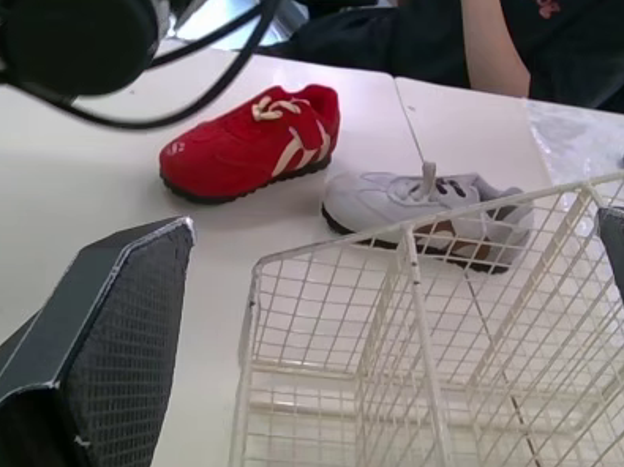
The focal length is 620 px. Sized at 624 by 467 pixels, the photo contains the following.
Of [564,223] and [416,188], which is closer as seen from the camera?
[564,223]

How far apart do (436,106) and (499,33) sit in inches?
11.84

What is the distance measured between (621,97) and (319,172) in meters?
0.65

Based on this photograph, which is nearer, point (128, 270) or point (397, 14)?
point (128, 270)

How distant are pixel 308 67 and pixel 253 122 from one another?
0.22 meters

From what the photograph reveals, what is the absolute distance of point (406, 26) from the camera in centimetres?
101.9

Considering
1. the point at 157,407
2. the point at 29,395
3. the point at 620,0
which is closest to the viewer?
the point at 29,395

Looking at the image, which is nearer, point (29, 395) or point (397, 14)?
point (29, 395)

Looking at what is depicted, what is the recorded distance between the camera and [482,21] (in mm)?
887

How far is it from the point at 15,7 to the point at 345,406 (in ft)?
0.86

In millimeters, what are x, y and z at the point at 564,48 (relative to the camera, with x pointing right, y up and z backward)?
(377, 277, -888)

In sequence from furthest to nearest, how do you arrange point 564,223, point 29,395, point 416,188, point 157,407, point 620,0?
point 620,0 → point 416,188 → point 564,223 → point 157,407 → point 29,395

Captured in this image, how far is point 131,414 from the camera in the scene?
0.08m

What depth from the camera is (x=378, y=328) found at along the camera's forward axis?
1.063 feet

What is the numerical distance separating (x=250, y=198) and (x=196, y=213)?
1.88 inches

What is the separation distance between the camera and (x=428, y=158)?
23.12 inches

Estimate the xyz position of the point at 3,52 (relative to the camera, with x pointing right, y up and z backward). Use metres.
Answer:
(-0.125, 0.074, -0.256)

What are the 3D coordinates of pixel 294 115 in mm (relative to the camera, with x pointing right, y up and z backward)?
(-14, 94, -491)

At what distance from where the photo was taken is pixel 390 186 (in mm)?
477

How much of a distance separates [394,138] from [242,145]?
184mm

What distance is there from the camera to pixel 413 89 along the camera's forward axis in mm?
691

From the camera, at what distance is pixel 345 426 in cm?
36.1

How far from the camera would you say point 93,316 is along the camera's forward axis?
0.07m
